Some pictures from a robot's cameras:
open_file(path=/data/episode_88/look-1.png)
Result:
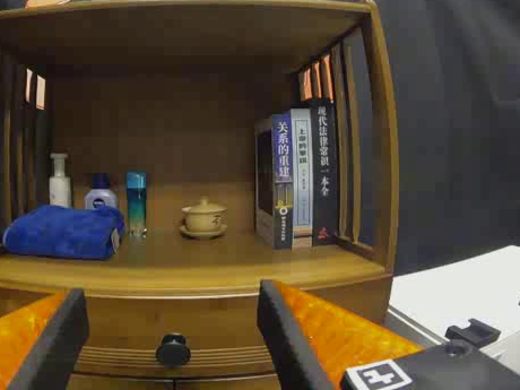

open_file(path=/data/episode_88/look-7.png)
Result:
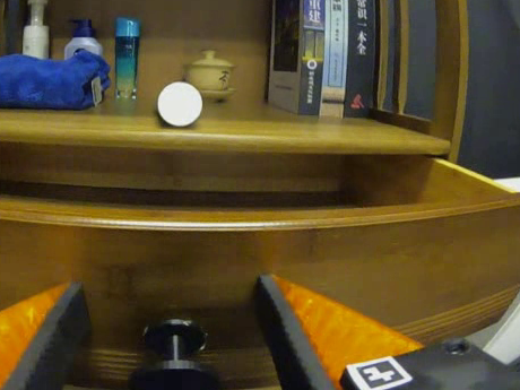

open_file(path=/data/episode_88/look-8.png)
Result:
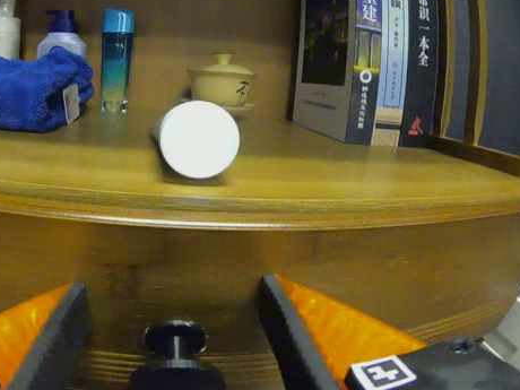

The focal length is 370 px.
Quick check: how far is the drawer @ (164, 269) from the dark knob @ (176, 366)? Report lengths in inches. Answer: Approximately 1.9 inches
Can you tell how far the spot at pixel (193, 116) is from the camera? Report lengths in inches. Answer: Approximately 6.7 inches
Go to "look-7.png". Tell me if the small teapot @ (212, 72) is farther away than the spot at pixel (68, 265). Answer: Yes
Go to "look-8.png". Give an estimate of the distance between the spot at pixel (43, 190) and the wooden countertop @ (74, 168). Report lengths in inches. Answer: Approximately 1.5 inches
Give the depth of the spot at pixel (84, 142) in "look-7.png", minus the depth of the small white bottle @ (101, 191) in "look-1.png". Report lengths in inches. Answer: -16.6 inches
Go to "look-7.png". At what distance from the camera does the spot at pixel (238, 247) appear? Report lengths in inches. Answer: Approximately 5.9 inches
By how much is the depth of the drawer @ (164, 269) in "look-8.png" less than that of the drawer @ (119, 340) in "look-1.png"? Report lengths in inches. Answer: 9.8 inches
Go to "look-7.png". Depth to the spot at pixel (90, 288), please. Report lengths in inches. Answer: Approximately 5.6 inches
